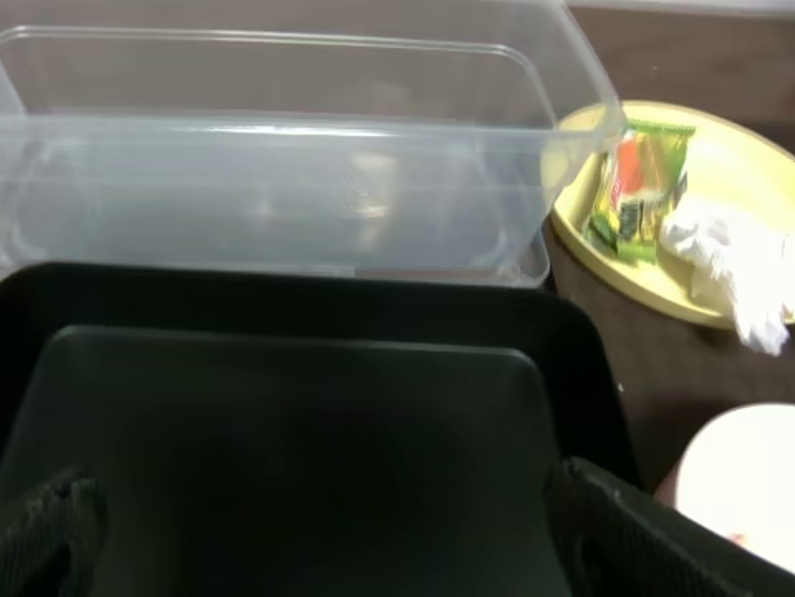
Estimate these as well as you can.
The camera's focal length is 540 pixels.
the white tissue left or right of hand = right
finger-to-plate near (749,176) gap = 40.3 centimetres
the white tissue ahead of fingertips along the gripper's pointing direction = 17.9 centimetres
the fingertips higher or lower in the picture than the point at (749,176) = lower
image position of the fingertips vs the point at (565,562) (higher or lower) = higher
